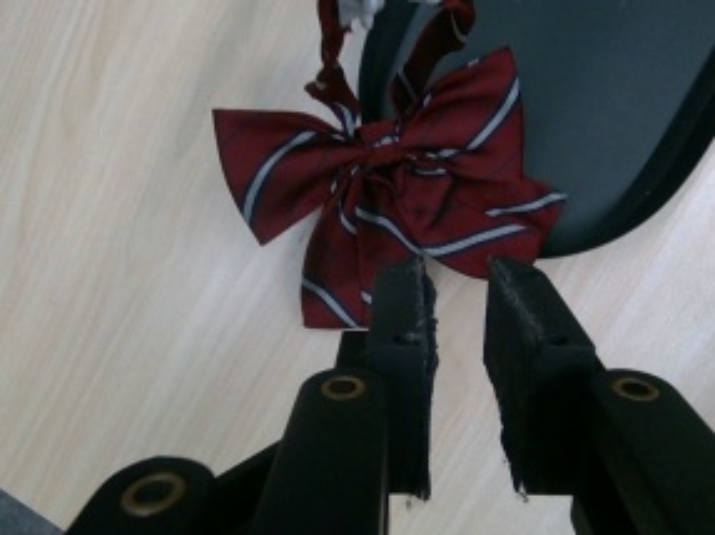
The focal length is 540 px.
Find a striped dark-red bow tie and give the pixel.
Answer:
(397,200)

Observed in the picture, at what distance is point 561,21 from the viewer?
9.54 inches

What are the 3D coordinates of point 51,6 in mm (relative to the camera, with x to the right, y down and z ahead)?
(-162, -140, 301)

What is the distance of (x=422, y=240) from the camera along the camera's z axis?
23.3cm

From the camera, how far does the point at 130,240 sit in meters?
0.304

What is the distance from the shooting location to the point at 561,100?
246 millimetres

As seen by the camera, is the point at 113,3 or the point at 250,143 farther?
the point at 113,3

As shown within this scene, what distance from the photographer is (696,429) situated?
60 mm

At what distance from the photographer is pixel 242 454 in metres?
0.301

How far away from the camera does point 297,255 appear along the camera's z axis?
11.17 inches

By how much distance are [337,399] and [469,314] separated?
20.5cm

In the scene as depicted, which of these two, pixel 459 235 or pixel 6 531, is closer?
pixel 459 235

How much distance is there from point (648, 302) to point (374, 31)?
185mm

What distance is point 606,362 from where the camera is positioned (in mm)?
254

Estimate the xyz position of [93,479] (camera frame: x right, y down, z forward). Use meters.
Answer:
(-0.151, 0.122, 0.324)

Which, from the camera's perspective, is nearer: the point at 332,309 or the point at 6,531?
the point at 332,309

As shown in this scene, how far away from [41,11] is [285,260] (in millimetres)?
188

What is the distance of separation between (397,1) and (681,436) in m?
0.244
